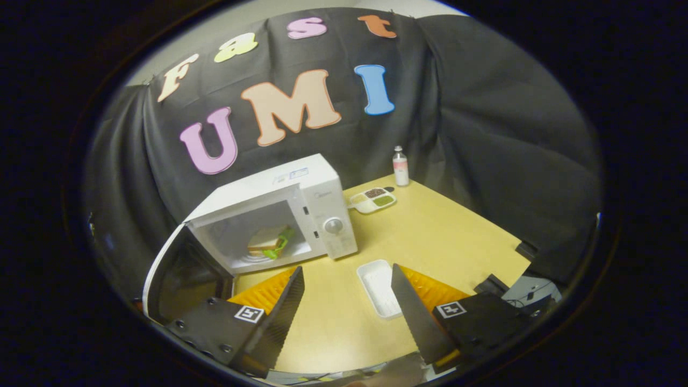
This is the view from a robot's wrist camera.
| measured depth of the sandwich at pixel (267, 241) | 0.448 m |
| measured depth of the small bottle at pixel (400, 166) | 0.677 m |
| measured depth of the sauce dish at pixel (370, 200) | 0.670 m |
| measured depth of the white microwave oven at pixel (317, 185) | 0.338 m |
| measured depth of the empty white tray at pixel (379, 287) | 0.329 m |
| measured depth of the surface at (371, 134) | 0.741 m |
